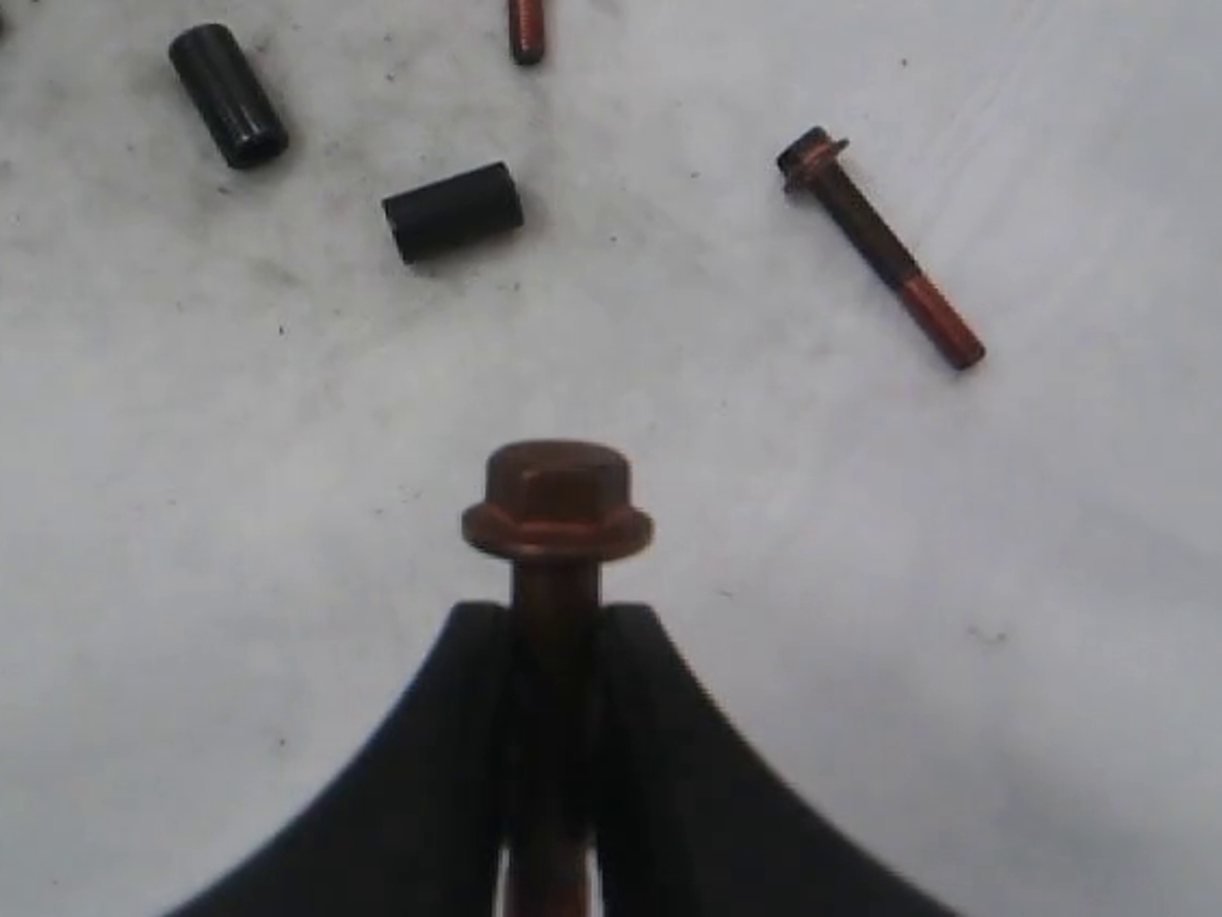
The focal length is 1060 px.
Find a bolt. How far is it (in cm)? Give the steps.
Position in the image: (809, 163)
Opposite edges: (800, 139), (947, 361)
Span in the image = sqrt((947 - 800)**2 + (361 - 139)**2) = 266 px
True span ~ 7.1 cm
Distance from the camera = focal length * true span / span in the image = 1060 * 7.1 / 266 = 28.3 cm
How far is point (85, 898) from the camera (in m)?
0.26
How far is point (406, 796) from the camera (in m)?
0.08
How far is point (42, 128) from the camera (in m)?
0.29
